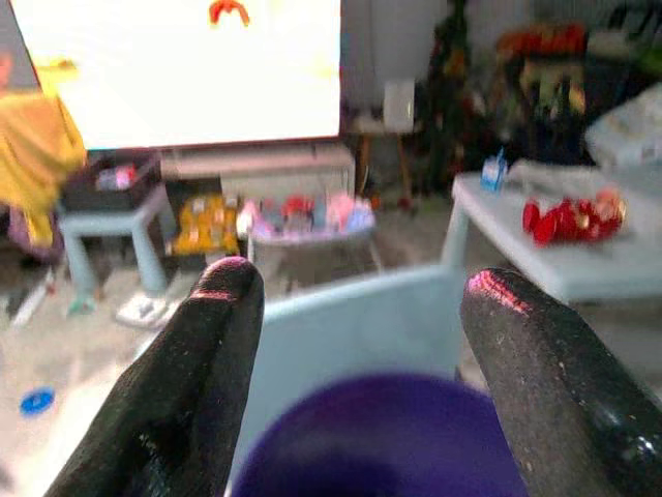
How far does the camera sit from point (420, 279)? 0.470 m
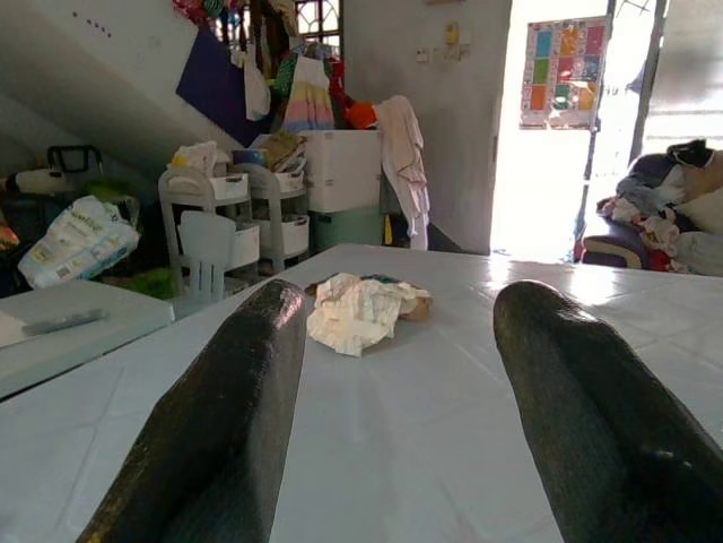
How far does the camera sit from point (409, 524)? 0.251 m
